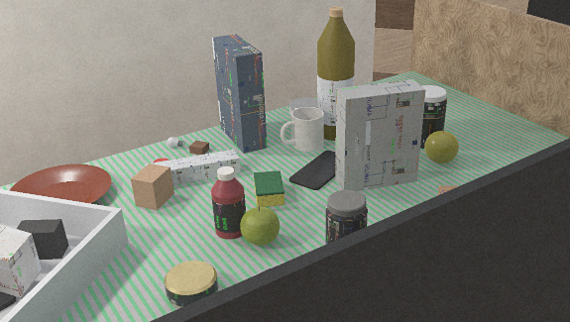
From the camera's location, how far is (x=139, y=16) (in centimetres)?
156.8

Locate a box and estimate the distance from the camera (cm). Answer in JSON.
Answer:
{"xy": [379, 134], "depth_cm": 121.0}

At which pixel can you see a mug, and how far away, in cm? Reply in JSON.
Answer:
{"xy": [305, 130], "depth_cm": 140.0}

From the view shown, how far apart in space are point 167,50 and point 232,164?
0.478 metres

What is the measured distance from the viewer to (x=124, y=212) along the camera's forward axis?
4.024 feet

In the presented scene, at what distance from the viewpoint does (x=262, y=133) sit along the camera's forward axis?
1.424m

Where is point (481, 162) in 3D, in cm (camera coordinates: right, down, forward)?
(45.1, 0.4, 135.2)

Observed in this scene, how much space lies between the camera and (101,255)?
1059 mm

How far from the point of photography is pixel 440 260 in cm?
82.6

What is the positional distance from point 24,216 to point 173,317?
67.8 cm

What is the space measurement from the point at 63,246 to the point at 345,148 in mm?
556

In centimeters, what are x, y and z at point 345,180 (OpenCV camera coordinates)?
(12.6, 4.1, 124.3)

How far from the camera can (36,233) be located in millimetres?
1069

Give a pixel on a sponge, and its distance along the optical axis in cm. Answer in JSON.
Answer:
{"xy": [269, 188], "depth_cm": 122.3}

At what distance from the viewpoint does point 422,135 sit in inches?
55.10

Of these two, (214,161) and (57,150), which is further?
(57,150)

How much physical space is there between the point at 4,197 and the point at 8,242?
226mm

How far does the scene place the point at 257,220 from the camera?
1.077 m
